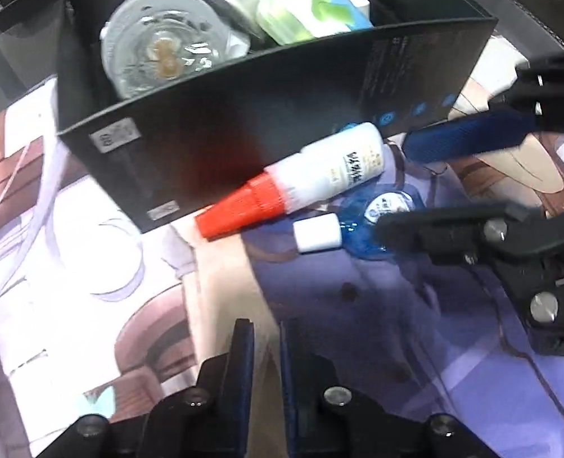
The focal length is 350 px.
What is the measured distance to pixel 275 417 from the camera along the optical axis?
11.7cm

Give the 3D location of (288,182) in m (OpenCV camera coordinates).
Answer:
(0.003, -0.018, 0.132)

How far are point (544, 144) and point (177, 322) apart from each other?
23.7 centimetres

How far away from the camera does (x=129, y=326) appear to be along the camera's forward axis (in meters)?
0.129

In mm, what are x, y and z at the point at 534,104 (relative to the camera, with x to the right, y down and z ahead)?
(95, -47, 98)

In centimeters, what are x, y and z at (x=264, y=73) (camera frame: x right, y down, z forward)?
(-0.5, -4.6, 9.4)

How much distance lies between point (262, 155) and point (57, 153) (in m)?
0.124

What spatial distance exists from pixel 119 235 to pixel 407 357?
0.135m

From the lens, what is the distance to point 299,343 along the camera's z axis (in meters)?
0.104

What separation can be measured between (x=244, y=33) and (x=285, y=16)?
0.032 metres

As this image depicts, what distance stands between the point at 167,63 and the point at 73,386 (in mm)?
140

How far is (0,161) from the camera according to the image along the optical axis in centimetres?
16.2

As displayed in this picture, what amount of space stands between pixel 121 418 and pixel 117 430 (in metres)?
0.062

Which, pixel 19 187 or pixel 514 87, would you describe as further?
pixel 19 187

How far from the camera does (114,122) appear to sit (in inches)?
3.29

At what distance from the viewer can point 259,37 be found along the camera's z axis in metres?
0.146

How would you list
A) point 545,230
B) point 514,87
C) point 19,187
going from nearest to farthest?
point 545,230, point 514,87, point 19,187

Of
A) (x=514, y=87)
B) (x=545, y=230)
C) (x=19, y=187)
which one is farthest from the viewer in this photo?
(x=19, y=187)

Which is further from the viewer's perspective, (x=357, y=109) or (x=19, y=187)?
(x=19, y=187)

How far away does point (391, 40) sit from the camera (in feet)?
0.332

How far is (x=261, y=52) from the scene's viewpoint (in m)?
0.088

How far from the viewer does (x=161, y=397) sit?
4.64 inches

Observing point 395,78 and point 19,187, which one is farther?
point 19,187
